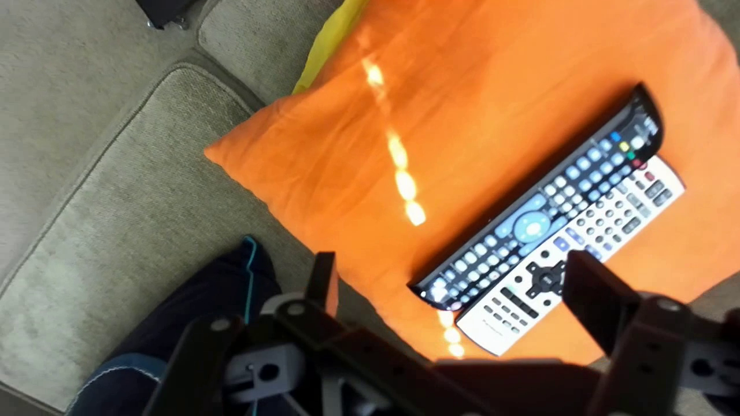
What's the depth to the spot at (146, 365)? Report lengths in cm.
40.9
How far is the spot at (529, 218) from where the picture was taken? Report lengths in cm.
30.7
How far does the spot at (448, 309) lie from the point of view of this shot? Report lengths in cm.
34.1
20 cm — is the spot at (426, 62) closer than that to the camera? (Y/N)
N
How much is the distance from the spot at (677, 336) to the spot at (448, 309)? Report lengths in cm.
25.1
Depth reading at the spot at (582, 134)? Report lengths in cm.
29.3
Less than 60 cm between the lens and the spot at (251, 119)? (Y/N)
Y
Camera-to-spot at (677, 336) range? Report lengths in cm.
9.5
